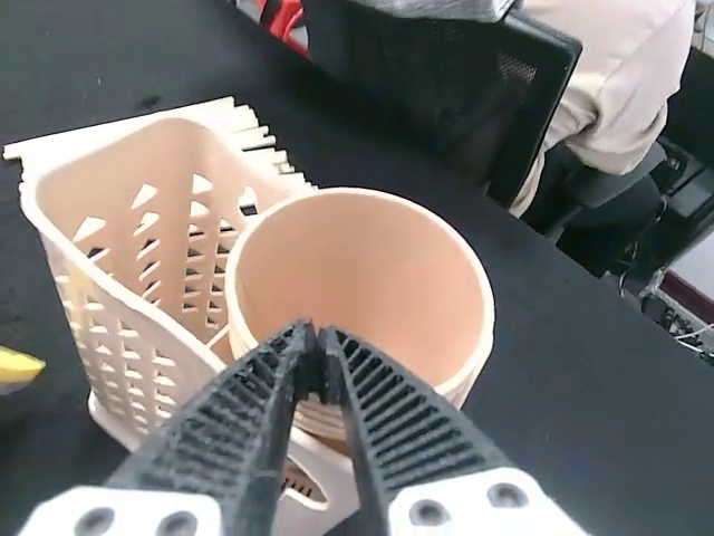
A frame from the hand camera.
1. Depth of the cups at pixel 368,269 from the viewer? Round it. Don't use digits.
Nineteen centimetres.
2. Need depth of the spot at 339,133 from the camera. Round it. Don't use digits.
Fifty centimetres.
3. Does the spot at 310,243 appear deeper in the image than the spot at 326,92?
No.
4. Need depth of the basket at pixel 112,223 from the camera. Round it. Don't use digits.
Twenty-two centimetres.
